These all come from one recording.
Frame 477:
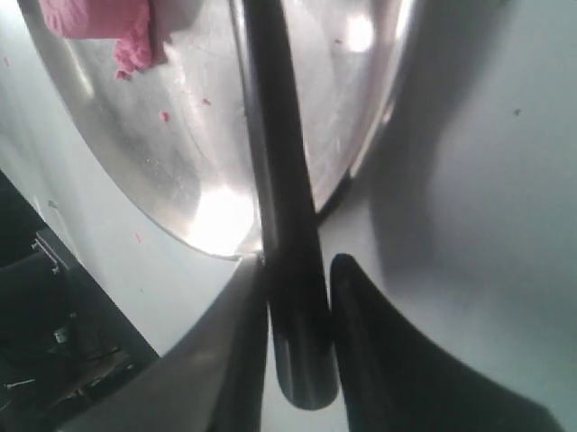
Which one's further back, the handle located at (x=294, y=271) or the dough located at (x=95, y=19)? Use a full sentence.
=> Between the handle located at (x=294, y=271) and the dough located at (x=95, y=19), the more distant from the lens is the dough.
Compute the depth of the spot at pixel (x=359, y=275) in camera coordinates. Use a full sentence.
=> Measured from the camera, the spot at pixel (x=359, y=275) is 104 millimeters away.
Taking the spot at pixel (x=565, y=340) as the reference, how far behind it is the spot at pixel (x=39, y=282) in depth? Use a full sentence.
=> The additional distance from the camera to the spot at pixel (x=39, y=282), beyond the spot at pixel (x=565, y=340), is 388 millimeters.
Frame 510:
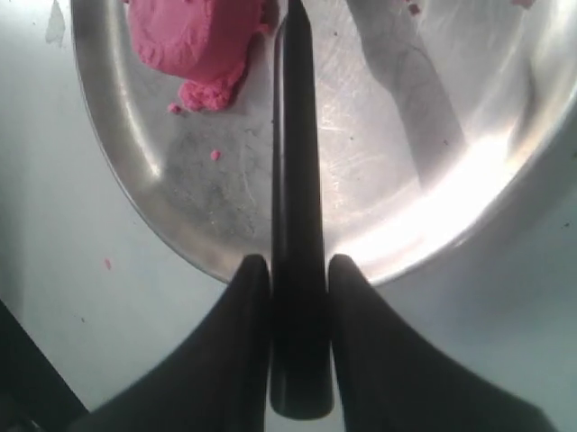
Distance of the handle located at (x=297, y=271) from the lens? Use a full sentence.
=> From where the picture was taken, the handle located at (x=297, y=271) is about 106 millimeters away.
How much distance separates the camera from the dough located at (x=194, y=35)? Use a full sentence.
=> The dough located at (x=194, y=35) lies at roughly 185 millimeters from the camera.
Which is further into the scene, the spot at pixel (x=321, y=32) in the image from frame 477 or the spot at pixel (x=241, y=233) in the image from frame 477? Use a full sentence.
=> Between the spot at pixel (x=321, y=32) in the image from frame 477 and the spot at pixel (x=241, y=233) in the image from frame 477, the more distant from the lens is the spot at pixel (x=241, y=233) in the image from frame 477.
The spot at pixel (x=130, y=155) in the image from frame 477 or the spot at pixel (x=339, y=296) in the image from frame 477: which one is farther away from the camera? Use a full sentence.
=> Between the spot at pixel (x=130, y=155) in the image from frame 477 and the spot at pixel (x=339, y=296) in the image from frame 477, the greater distance from the camera belongs to the spot at pixel (x=130, y=155) in the image from frame 477.
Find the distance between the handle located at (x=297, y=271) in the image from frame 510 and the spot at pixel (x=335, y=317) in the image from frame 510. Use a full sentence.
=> The Euclidean distance from the handle located at (x=297, y=271) in the image from frame 510 to the spot at pixel (x=335, y=317) in the image from frame 510 measures 20 millimeters.
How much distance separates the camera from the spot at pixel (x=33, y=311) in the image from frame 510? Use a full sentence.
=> The depth of the spot at pixel (x=33, y=311) in the image from frame 510 is 392 millimeters.
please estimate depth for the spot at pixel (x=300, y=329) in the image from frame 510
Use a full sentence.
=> The depth of the spot at pixel (x=300, y=329) in the image from frame 510 is 84 millimeters.
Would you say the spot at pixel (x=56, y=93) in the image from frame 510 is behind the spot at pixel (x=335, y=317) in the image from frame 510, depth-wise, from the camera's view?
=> Yep.
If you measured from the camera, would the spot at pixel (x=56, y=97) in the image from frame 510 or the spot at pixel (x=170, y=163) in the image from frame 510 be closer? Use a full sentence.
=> Between the spot at pixel (x=56, y=97) in the image from frame 510 and the spot at pixel (x=170, y=163) in the image from frame 510, the lens is nearest to the spot at pixel (x=170, y=163) in the image from frame 510.
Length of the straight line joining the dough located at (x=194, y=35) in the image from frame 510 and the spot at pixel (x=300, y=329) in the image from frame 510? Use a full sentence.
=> distance from the dough located at (x=194, y=35) in the image from frame 510 to the spot at pixel (x=300, y=329) in the image from frame 510 is roughly 142 millimeters
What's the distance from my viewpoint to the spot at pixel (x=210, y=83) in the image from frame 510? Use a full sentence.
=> The z-distance from the camera to the spot at pixel (x=210, y=83) in the image from frame 510 is 207 millimeters.
